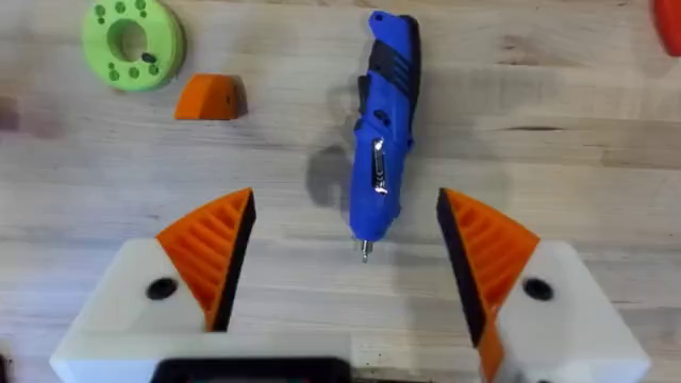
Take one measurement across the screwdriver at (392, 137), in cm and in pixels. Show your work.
True span ≈ 5.3 cm
Opposite edges: (355, 134), (413, 140)
Apparent span = √((413 − 355)² + (140 − 134)²) = 58 px
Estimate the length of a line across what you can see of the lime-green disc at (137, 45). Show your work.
True span ≈ 9.0 cm
Opposite edges: (82, 45), (183, 45)
Apparent span = 183 − 82 = 101 px
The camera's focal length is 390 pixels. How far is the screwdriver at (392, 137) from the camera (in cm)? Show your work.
Depth = focal length × true span ÷ apparent span = 390 × 5.3 ÷ 58 = 35.6 cm
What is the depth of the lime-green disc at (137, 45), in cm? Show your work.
Depth = focal length × true span ÷ apparent span = 390 × 9.0 ÷ 101 = 34.8 cm
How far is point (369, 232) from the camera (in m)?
0.36
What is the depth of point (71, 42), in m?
0.37
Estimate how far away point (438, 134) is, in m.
0.38
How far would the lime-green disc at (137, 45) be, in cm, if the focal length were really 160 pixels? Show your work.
Depth = focal length × true span ÷ apparent span = 160 × 9.0 ÷ 101 = 14.3 cm
